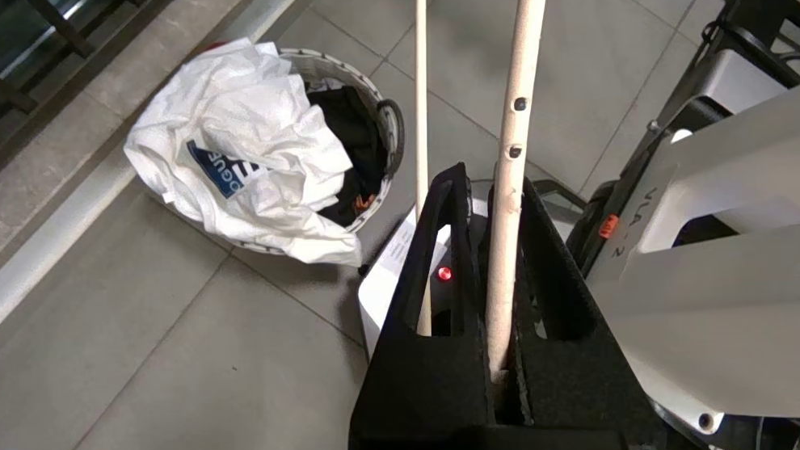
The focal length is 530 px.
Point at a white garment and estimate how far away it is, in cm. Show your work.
Location: (228, 114)
Edge pixels: (182, 67), (305, 262)
Apparent span = sqrt((305 - 182)**2 + (262 - 67)**2) = 231 px
Real span ~ 37.4 cm
Distance from the camera = focal length * real span / apparent span = 530 * 37.4 / 231 = 85.8 cm
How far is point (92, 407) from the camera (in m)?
1.10
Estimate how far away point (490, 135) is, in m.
1.39
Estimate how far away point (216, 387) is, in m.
1.15
